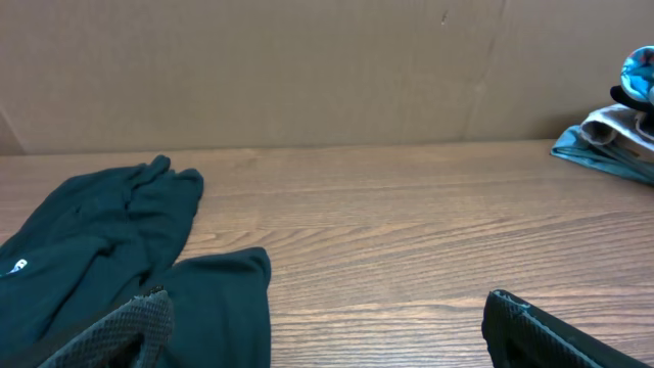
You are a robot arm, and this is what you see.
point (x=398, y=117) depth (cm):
61.3
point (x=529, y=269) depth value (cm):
34.8
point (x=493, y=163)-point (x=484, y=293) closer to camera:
point (x=484, y=293)
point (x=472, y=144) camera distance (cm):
64.4
